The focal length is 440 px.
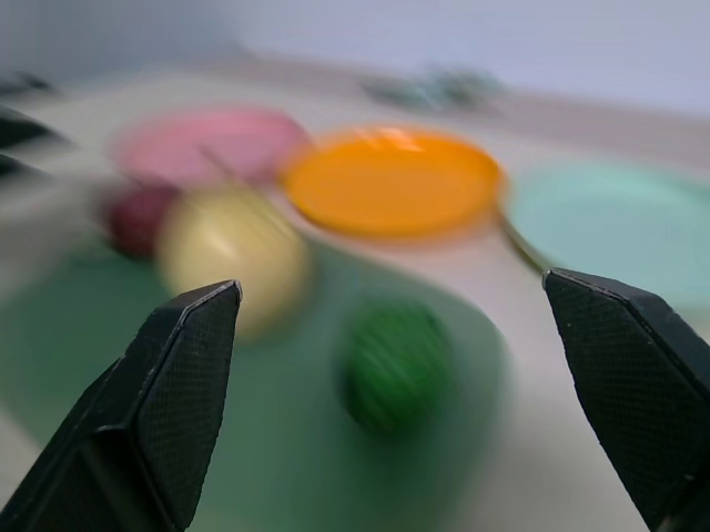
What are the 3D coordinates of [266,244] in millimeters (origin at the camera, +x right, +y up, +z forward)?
(-42, 11, 224)

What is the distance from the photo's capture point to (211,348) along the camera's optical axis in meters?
0.082

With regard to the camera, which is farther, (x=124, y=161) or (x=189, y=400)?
(x=124, y=161)

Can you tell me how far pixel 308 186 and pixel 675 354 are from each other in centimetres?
36.3

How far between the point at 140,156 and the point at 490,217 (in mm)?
356

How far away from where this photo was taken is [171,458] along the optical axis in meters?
0.064

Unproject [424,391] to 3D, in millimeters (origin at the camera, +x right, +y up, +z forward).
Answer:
(31, -52, 180)

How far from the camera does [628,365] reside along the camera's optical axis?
0.071m

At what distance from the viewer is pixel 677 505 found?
0.061m

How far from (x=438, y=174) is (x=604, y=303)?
0.357 meters

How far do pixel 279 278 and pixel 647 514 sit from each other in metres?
0.184

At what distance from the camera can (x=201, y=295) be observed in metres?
0.084

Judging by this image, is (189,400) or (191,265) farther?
(191,265)

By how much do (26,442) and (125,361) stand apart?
0.654 feet

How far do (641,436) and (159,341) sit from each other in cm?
7.7

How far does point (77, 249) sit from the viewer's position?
32.7 cm

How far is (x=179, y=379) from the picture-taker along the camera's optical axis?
67 millimetres

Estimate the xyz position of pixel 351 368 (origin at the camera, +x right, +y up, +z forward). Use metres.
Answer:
(0.000, -0.044, 0.186)

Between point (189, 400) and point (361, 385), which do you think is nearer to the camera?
point (189, 400)

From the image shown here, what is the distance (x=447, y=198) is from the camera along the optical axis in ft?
1.245

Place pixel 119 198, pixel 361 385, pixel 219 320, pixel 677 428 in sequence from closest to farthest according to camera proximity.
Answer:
pixel 677 428 → pixel 219 320 → pixel 361 385 → pixel 119 198

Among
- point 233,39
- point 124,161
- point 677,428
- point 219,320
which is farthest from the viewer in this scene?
point 233,39

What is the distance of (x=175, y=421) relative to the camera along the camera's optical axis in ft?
0.215
